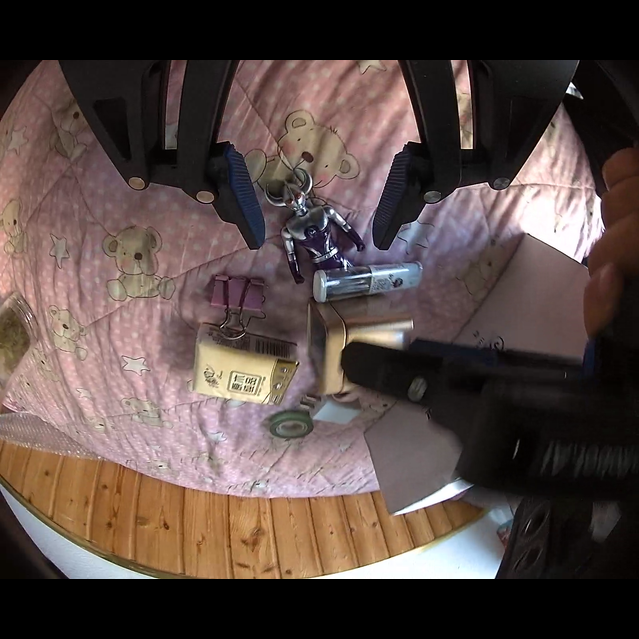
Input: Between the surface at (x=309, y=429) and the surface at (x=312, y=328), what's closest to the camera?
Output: The surface at (x=312, y=328)
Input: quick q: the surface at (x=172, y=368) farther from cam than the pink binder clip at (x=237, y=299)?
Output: Yep
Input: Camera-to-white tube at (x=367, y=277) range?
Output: 5.8 inches
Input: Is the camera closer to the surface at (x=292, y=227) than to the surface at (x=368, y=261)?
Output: Yep
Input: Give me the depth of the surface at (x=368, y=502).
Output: 18.9 inches
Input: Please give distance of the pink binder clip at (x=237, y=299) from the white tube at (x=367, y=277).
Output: 3.2 inches
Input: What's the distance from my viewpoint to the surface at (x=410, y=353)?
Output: 2.8 inches
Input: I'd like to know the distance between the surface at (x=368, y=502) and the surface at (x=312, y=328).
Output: 23.6 inches
